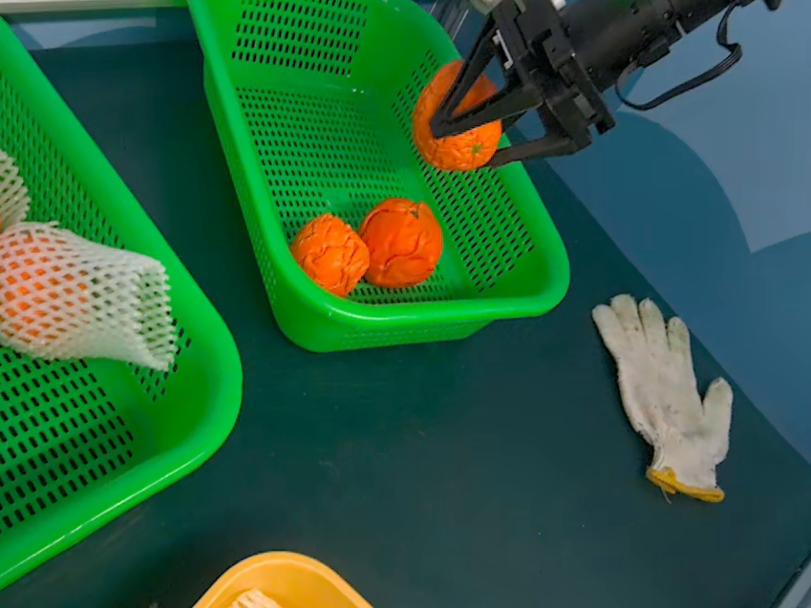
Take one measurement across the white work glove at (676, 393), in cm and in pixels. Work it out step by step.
True span ≈ 19.7 cm
Opposite edges: (642, 300), (715, 501)
Span in the image = √((715 − 642)² + (501 − 300)²) = 214 px
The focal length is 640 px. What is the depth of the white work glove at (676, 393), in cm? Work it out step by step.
Depth = focal length × true span ÷ span in the image = 640 × 19.7 ÷ 214 = 58.9 cm
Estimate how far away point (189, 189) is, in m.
0.535
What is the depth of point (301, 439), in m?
0.458
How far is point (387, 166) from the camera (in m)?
0.632
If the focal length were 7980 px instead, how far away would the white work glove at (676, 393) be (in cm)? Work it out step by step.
Depth = focal length × true span ÷ span in the image = 7980 × 19.7 ÷ 214 = 734.6 cm
